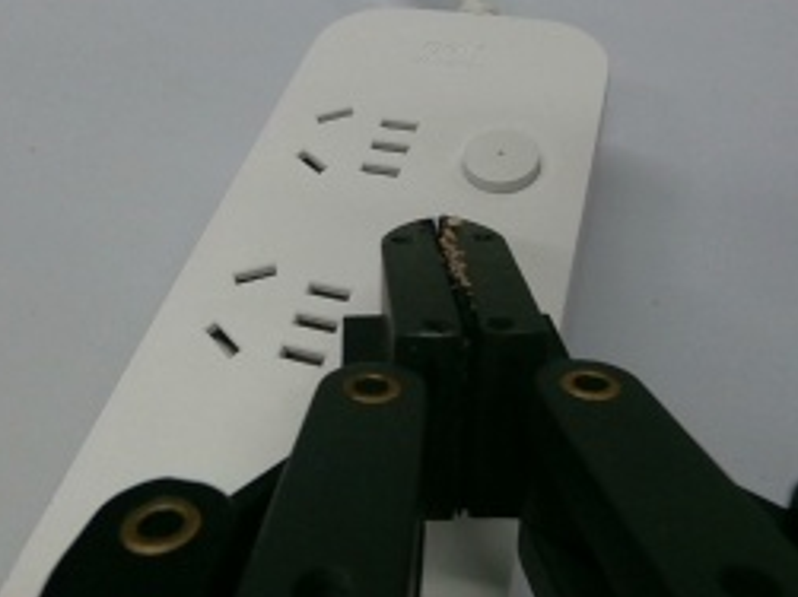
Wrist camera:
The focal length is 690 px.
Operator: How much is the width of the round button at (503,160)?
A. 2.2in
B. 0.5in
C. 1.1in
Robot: B
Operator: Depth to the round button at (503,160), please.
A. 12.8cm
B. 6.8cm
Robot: A
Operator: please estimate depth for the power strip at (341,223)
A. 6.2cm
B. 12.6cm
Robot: B
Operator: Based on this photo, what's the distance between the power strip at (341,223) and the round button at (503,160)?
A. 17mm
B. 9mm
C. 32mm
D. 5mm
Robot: C
